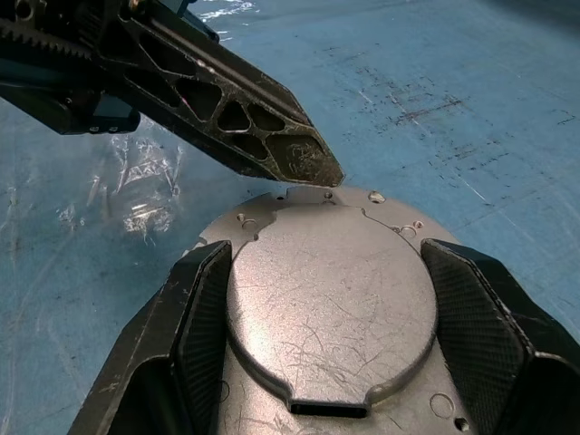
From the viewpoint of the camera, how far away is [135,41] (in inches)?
3.40

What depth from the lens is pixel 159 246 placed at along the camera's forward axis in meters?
0.154

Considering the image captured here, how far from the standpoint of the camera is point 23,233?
0.160 metres

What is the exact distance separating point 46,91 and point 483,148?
0.647 ft

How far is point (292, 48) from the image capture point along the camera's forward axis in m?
0.280

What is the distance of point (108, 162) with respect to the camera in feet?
0.629

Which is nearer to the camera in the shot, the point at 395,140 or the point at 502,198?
the point at 502,198

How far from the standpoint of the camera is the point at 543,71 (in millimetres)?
248

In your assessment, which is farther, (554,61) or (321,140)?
(554,61)

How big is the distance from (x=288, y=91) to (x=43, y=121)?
68 mm

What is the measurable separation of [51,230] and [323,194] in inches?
5.00

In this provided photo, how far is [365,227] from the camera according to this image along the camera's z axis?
0.107m

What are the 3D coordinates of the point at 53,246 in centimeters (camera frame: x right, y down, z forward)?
(-10.2, 1.2, 15.5)

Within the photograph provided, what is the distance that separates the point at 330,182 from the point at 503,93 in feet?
0.624

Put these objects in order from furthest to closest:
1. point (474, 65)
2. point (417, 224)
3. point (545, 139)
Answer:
point (474, 65)
point (545, 139)
point (417, 224)

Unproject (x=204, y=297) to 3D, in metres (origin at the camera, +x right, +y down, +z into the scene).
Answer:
(-0.018, 0.017, 0.077)

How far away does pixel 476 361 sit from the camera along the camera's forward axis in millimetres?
73

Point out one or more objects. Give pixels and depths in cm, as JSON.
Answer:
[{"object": "lid", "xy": [331, 294], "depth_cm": 9.0}]
